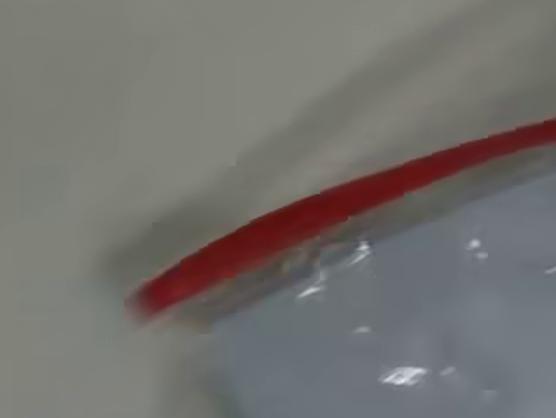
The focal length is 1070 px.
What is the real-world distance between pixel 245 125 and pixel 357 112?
35mm

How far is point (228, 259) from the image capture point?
1.085ft

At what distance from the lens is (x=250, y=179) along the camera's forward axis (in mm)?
332

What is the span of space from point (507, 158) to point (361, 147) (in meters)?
0.04

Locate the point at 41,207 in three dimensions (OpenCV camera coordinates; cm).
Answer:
(-7.4, -0.1, 33.2)

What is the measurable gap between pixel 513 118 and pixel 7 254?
6.39 inches

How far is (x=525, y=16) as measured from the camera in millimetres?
340

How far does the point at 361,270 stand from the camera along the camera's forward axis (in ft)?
1.09

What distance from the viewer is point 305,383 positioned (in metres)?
0.33

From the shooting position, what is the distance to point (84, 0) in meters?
0.34

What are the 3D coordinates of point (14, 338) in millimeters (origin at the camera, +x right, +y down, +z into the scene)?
(-82, 40, 330)

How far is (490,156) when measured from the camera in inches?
13.17

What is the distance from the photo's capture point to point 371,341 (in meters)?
0.33

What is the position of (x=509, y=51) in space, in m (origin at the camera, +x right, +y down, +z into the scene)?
(0.072, -0.049, 0.339)

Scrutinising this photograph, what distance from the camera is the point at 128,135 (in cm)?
33.4

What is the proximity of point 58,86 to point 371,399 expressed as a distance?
0.14 meters

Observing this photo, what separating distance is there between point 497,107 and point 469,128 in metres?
0.01

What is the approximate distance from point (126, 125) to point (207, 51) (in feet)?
0.11
